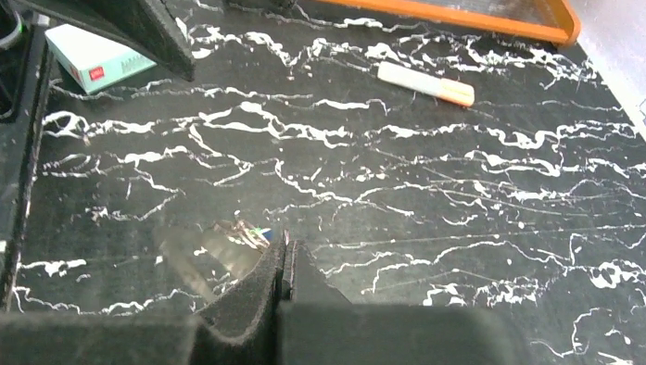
- What's farther from the viewpoint: the point at <639, 219> or the point at <145, 221>?
- the point at <639, 219>
- If you measured from the camera, would the point at <125, 288> or the point at <228, 98> be closer?
- the point at <125, 288>
- What's farther from the viewpoint: the point at <137, 277> or the point at <578, 242>?
- the point at <578, 242>
